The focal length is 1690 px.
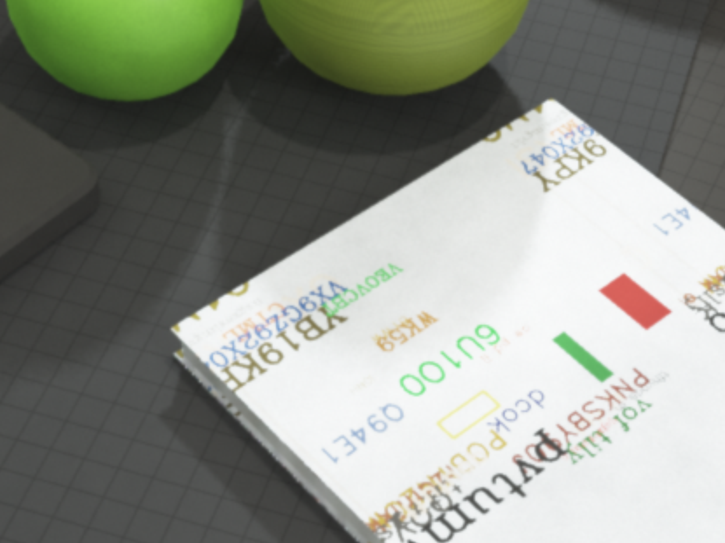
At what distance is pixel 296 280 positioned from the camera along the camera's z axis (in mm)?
446

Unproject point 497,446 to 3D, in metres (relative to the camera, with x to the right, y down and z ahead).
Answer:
(0.033, 0.043, 0.412)

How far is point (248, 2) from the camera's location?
538mm

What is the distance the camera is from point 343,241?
1.494ft

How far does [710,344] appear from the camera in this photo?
43.3cm

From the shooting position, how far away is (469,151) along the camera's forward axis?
1.572 feet

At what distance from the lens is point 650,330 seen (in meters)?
0.436

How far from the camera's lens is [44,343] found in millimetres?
446

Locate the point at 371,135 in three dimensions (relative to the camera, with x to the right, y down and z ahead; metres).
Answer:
(0.003, -0.040, 0.499)

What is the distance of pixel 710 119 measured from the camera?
508mm

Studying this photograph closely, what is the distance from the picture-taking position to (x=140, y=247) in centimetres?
46.8
